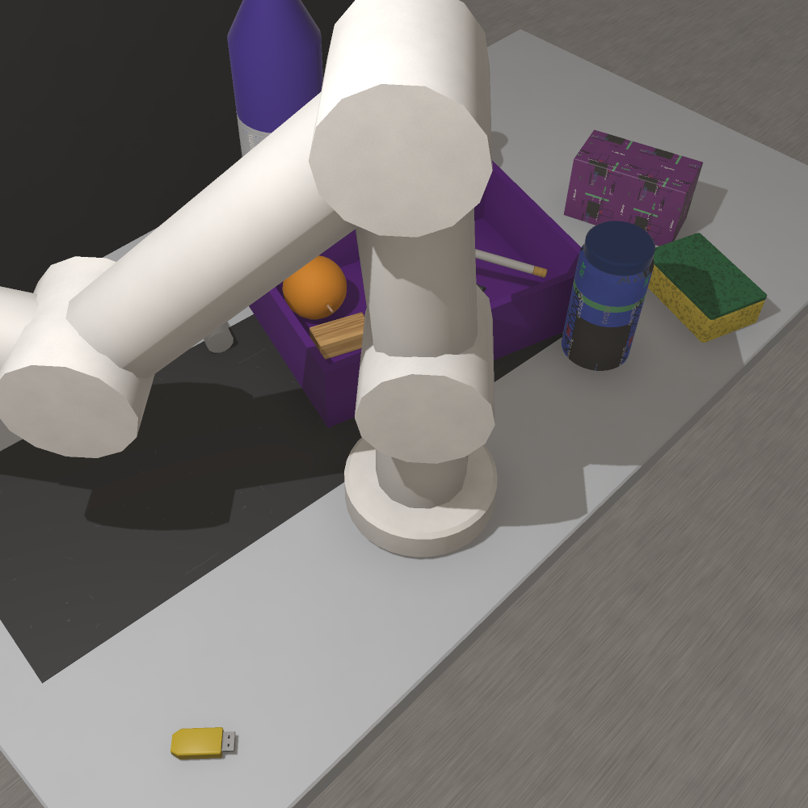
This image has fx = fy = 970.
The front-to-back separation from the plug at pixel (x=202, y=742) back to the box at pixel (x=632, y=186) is 35.0 cm.
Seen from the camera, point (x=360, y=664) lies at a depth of 75.1 cm.
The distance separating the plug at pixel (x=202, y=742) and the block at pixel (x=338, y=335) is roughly 40.6 cm.
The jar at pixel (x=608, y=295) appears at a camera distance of 87.6 cm.
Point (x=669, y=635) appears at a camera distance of 143.4 cm.
